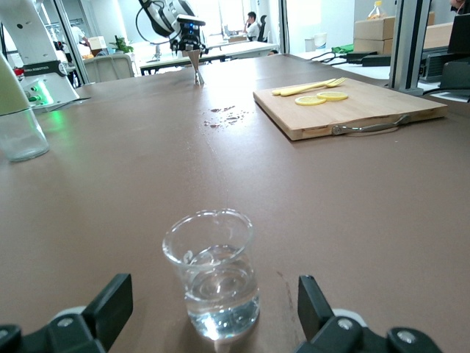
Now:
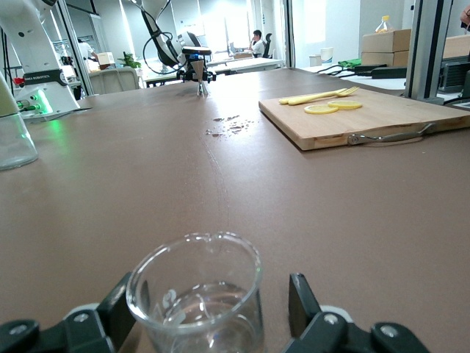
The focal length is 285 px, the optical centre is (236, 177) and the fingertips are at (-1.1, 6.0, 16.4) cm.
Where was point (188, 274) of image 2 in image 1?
[201, 240]
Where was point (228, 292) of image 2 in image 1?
[230, 253]
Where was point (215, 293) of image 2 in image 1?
[221, 254]
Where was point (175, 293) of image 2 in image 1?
[191, 253]
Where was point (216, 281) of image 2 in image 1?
[221, 245]
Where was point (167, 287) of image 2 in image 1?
[185, 251]
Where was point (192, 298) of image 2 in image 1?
[204, 257]
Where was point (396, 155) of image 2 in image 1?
[373, 144]
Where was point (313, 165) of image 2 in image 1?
[301, 154]
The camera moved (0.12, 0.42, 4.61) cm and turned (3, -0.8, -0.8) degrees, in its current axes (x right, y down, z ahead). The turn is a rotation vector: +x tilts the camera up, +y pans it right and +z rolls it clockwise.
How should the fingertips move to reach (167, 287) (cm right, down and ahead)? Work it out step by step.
Same point in image 1: (185, 251)
Lens distortion: small
Corrected for the turn = (185, 251) rotated by (-3, 0.8, 0.8) degrees = (187, 266)
Parallax in y = 266 - 287 = -21 px
Pixels from centre = 266 - 177 = 89 px
Depth = (focal length × move down - pixels from centre × move ahead) / parallax = (285 × 0.42 - 89 × 4.61) / (-21) = (119.7 - 410.29) / (-21) = -290.59 / (-21) = 13.8 cm
Right of the camera = (x - centre x) × depth / focal length = (167 - 236) × 13.8 / 285 = -3.3 cm
Down from the camera = (y - centre y) × depth / focal length = (287 - 177) × 13.8 / 285 = 5.3 cm
From the fingertips = (right, down, depth) - fingertips = (-3.3, 5.3, 13.8) - (-1.1, 6.0, 16.4) = (-2.2, -0.7, -2.6) cm
Would the fingertips close on that exact spot? maybe
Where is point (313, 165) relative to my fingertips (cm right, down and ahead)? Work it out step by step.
Same point in image 1: (301, 154)
Lens distortion: small
Corrected for the turn = (301, 154) rotated by (-3, 0.8, 0.8) degrees = (305, 170)
Parallax in x = 305 - 313 = -8 px, too small to triangulate
Depth by eye ≈ 32.3 cm
Right of the camera = (x - centre x) × depth / focal length = (313 - 236) × 32.3 / 285 = 8.7 cm
Down from the camera = (y - centre y) × depth / focal length = (165 - 177) × 32.3 / 285 = -1.4 cm
From the fingertips = (right, down, depth) - fingertips = (8.7, -1.4, 32.3) - (-1.1, 6.0, 16.4) = (9.8, -7.4, 15.9) cm
Would the fingertips close on that exact spot? no
